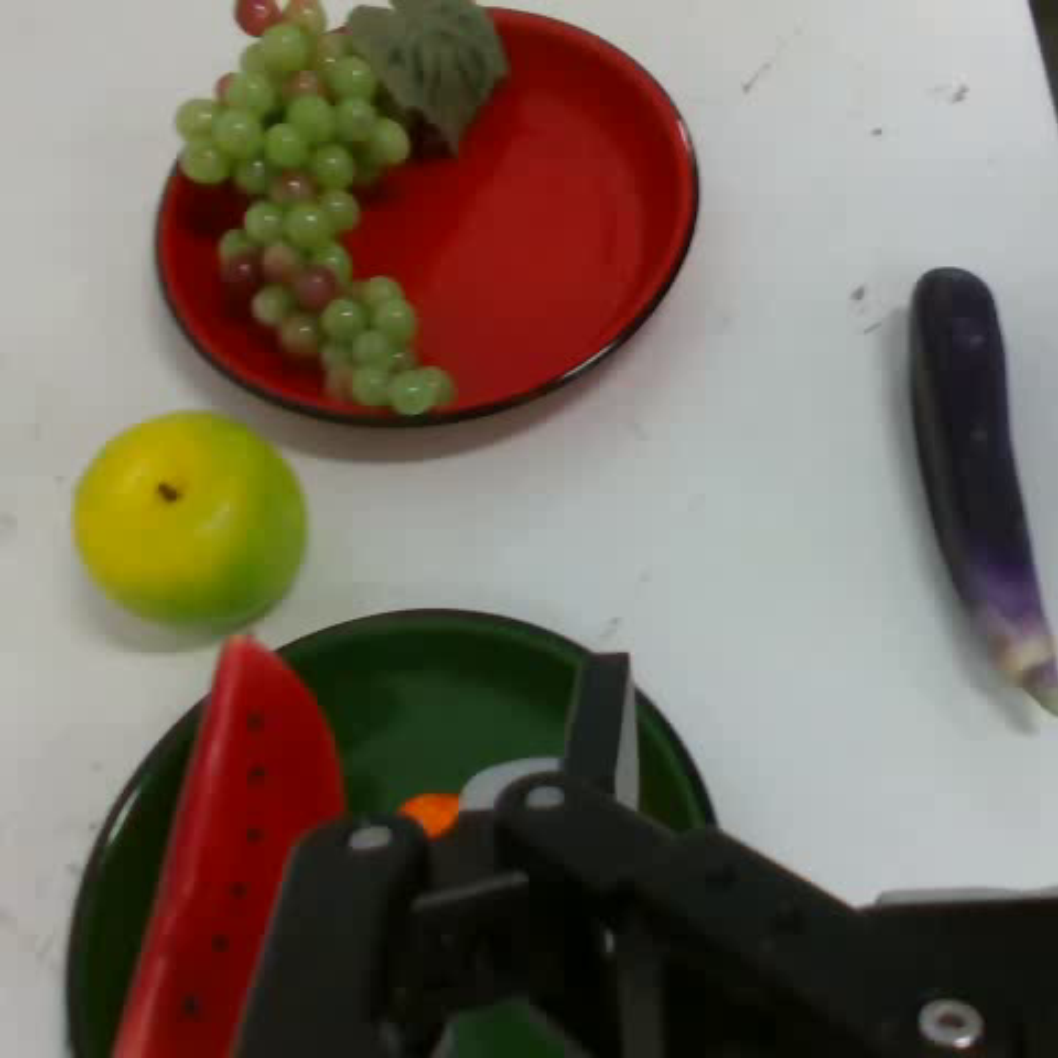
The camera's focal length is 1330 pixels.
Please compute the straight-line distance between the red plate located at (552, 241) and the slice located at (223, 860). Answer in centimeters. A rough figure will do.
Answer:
31 cm.
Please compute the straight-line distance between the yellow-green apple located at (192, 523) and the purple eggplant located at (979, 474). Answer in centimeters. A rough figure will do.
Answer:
29 cm.
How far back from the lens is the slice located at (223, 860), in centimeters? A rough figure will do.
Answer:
42 cm.
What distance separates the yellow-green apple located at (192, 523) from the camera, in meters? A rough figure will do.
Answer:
0.48 m.
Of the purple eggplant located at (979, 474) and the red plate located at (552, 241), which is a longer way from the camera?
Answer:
The red plate.
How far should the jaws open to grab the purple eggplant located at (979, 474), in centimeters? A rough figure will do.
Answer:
4 cm.
